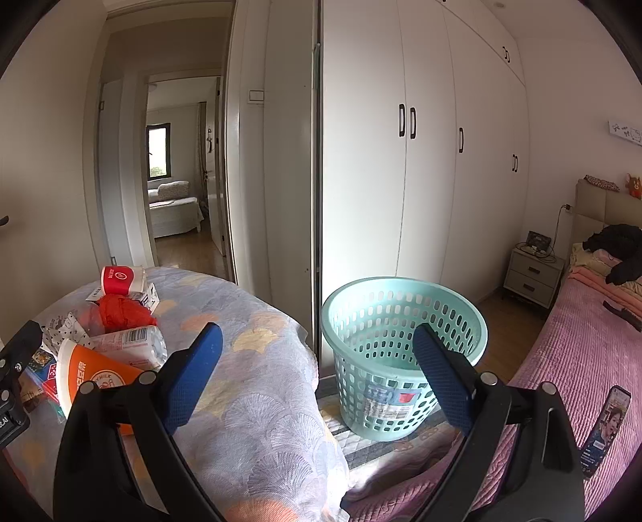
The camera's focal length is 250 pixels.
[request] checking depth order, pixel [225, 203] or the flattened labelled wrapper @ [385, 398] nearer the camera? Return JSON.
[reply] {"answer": "flattened labelled wrapper @ [385, 398]"}
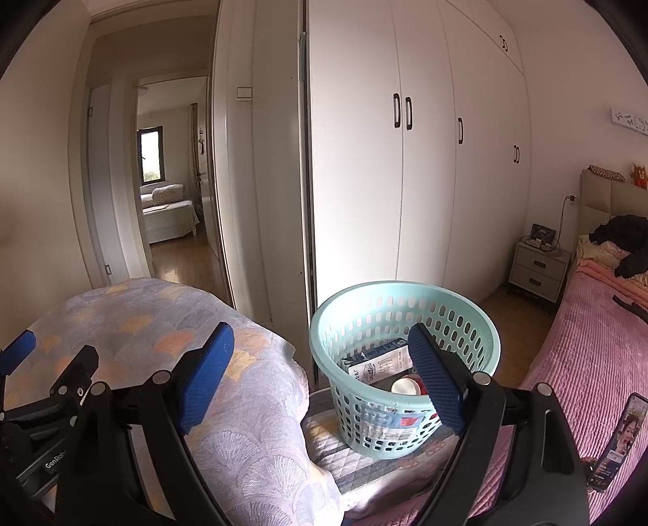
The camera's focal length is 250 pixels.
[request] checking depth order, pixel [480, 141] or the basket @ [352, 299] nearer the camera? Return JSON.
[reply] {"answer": "basket @ [352, 299]"}
